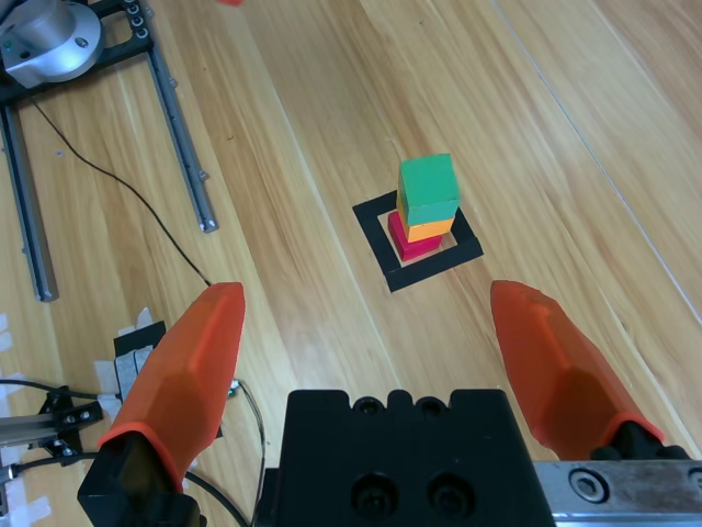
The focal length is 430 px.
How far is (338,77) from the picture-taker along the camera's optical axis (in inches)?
19.81

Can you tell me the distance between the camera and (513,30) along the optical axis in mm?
501

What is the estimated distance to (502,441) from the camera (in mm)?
75

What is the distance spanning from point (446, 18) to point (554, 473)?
56.1cm

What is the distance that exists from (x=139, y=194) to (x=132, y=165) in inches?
1.60

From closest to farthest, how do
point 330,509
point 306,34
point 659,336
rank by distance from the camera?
point 330,509
point 659,336
point 306,34

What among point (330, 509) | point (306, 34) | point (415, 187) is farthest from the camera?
point (306, 34)

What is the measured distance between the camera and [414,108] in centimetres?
48.5

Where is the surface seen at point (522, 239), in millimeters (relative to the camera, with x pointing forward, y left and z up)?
(436, -175, 33)

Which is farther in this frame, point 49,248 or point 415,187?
point 49,248

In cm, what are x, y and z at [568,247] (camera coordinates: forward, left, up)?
(43.0, -21.9, 2.5)

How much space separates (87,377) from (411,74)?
48.3 centimetres

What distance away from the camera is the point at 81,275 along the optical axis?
1.527 ft

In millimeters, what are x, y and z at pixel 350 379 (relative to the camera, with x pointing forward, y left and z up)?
(416, 0, -103)

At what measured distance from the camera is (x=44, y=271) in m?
0.456

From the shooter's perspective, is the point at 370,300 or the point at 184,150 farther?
the point at 184,150

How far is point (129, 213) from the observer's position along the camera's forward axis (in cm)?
47.9

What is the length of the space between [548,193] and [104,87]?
1.764 ft

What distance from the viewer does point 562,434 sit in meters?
0.107

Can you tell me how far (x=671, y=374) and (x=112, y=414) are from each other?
1.750ft

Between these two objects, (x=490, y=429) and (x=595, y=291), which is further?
(x=595, y=291)

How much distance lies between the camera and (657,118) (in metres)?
0.458

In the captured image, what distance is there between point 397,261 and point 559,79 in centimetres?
28.1
